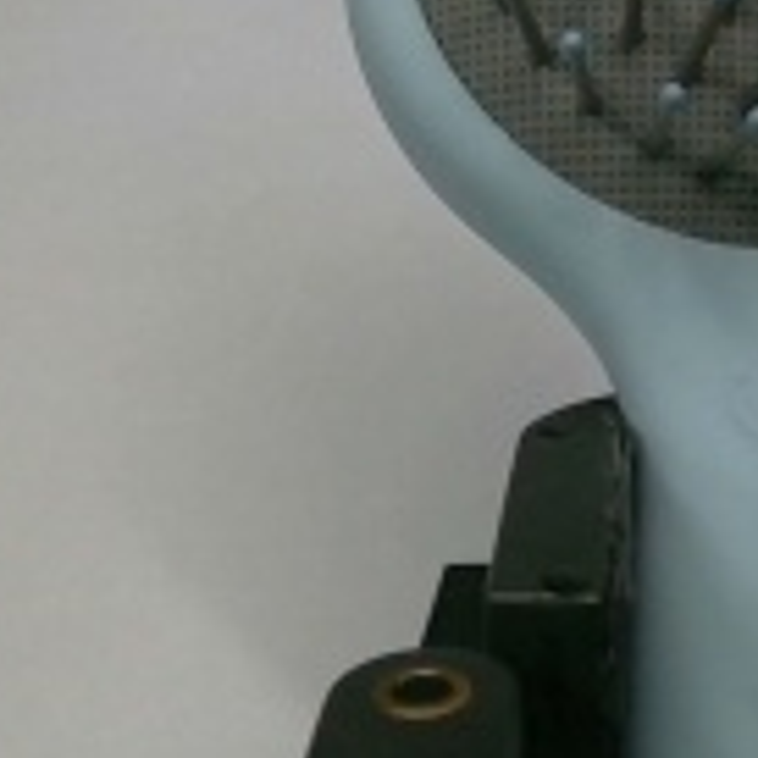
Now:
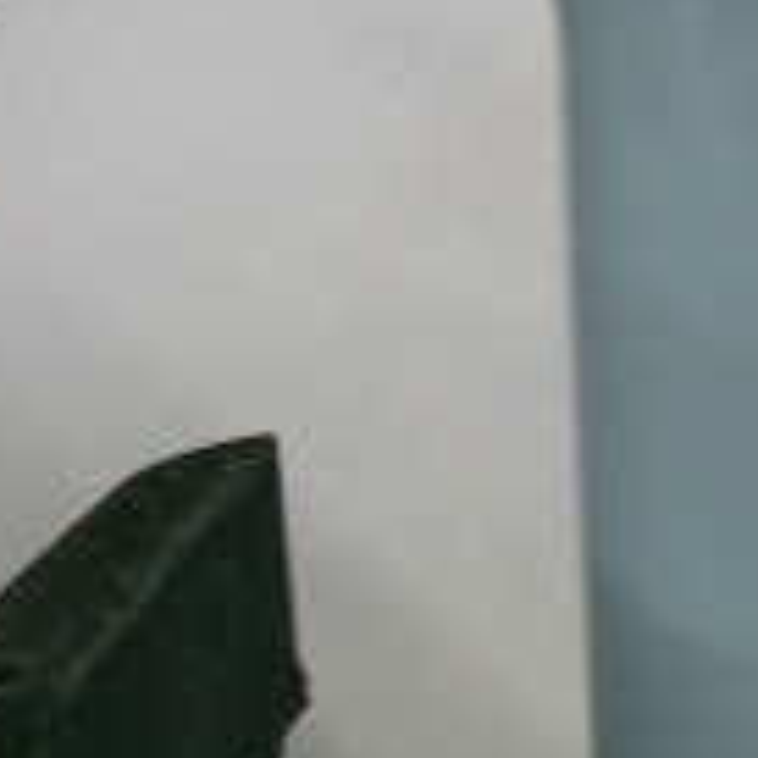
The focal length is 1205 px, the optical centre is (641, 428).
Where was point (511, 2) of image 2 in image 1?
out of view
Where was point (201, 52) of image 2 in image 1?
out of view
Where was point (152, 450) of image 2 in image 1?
out of view
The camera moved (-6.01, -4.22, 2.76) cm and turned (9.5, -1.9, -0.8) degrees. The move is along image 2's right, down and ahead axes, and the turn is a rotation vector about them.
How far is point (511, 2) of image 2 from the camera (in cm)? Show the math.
Match in image 1: out of view, so can't triangulate
Depth: about 45.8 cm
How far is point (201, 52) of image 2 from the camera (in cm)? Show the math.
Match in image 1: out of view, so can't triangulate
Depth: about 41.8 cm
